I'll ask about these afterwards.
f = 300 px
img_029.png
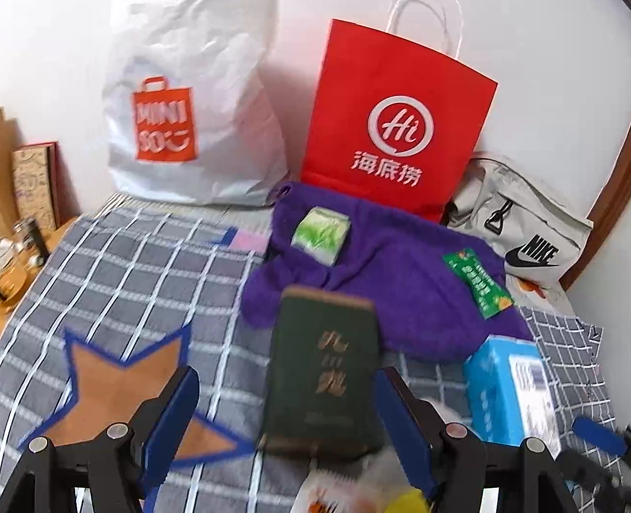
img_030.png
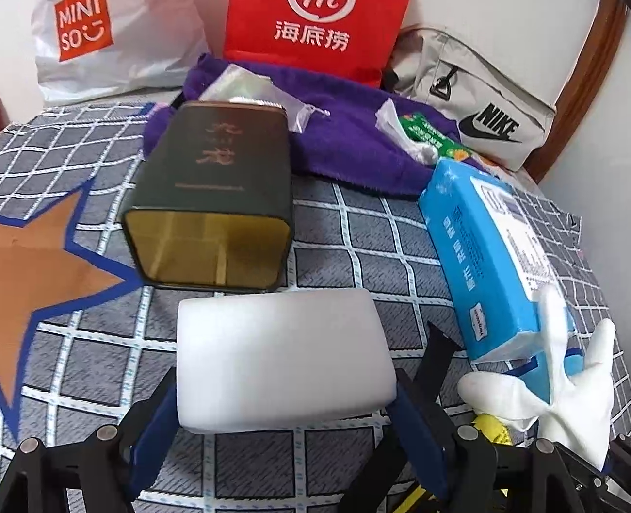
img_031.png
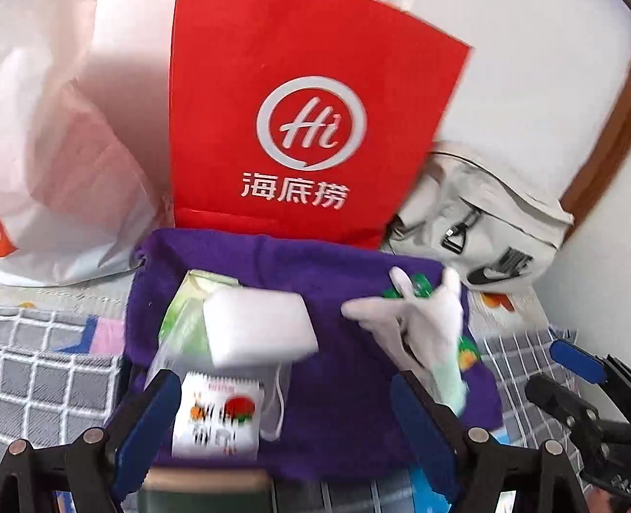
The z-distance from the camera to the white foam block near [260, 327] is 19.8cm.
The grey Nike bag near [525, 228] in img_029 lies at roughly 40.9cm from the camera.
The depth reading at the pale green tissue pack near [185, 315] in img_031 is 20.1cm.
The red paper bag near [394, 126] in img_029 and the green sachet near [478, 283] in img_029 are 24.3cm apart.
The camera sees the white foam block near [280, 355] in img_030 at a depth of 9.8cm.
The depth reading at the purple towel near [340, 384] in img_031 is 24.4cm.
